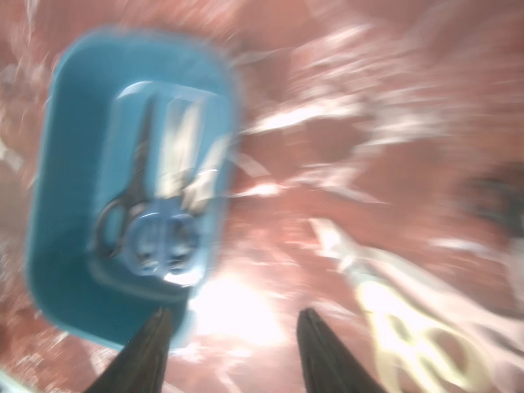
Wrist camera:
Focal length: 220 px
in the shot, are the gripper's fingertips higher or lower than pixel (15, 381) higher
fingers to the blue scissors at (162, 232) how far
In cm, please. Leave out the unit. 14.5
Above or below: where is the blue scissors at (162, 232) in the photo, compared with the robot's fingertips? above
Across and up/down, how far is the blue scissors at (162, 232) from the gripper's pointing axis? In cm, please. left by 7.1, down by 4.4
